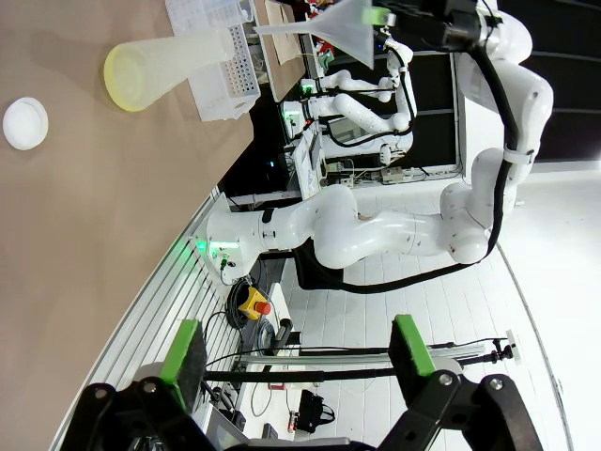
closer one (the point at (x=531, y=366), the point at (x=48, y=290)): The point at (x=48, y=290).
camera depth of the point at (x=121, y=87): 36.9 cm.
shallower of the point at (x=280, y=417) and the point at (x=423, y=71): The point at (x=280, y=417).
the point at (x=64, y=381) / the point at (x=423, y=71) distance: 515.9 cm.
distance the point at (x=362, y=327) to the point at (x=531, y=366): 164.5 cm.
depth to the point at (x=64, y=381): 26.5 cm.
